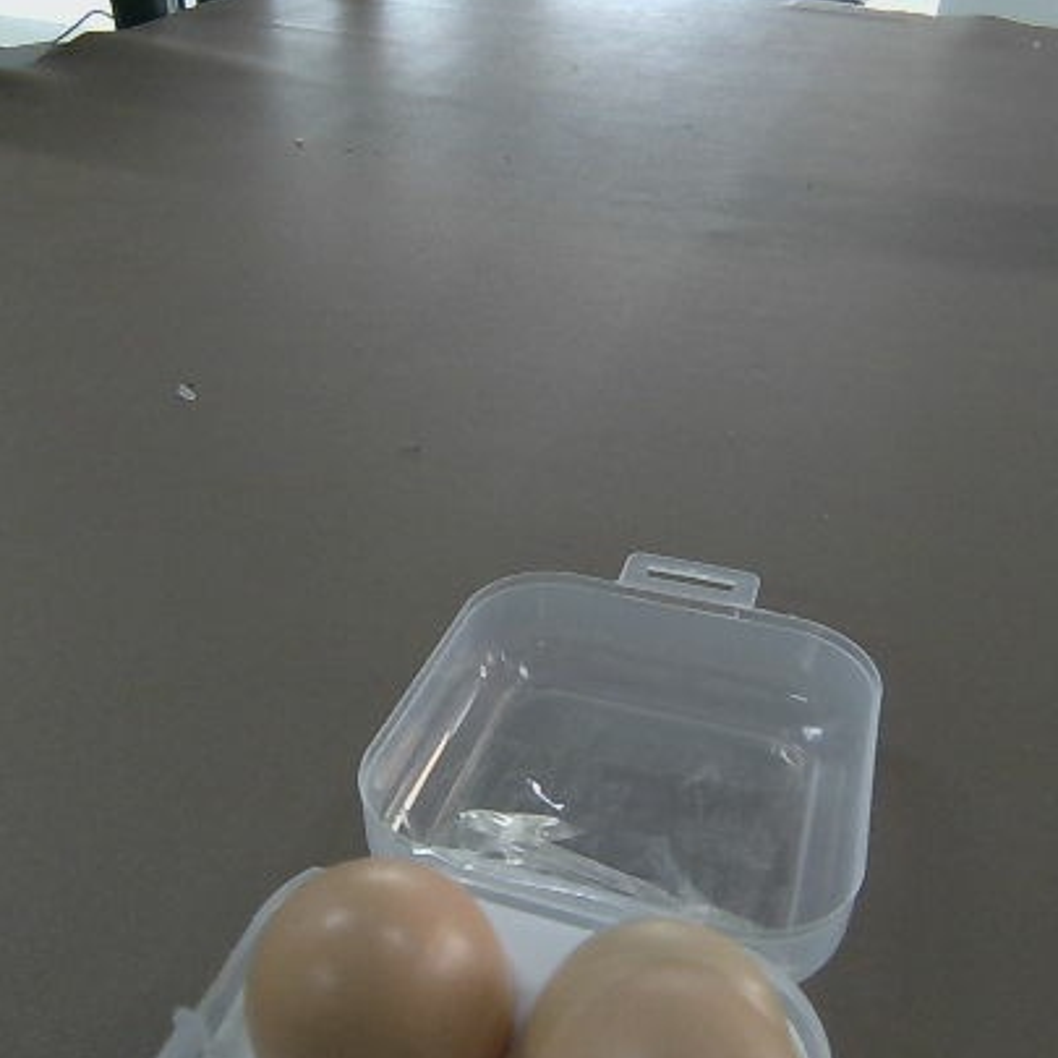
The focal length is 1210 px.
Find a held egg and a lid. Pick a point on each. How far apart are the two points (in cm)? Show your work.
Held egg: pixel (670, 1027), depth ≈ 17.1 cm
Lid: pixel (643, 743), depth ≈ 29.6 cm
Difference across the image ≈ 1.5 cm
Depth difference = 29.6 − 17.1 = 12.5 cm
Straight-line distance = √(difference across the image² + depth difference²) = √(1.5² + 12.5²) = 12.6 cm
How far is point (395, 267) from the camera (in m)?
0.533
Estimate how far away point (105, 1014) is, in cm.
23.3
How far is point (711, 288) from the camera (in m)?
0.525
